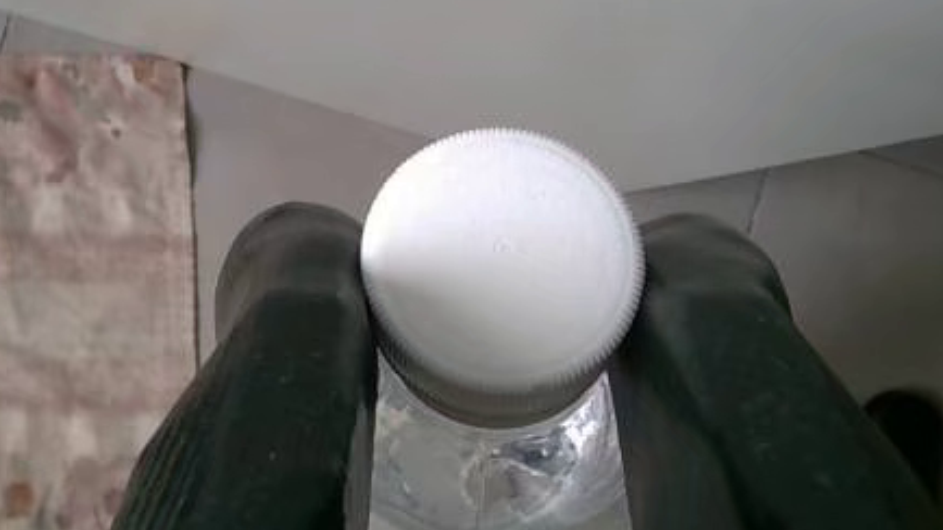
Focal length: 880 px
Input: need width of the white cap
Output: About 0.026 m.
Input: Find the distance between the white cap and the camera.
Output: About 0.081 m.
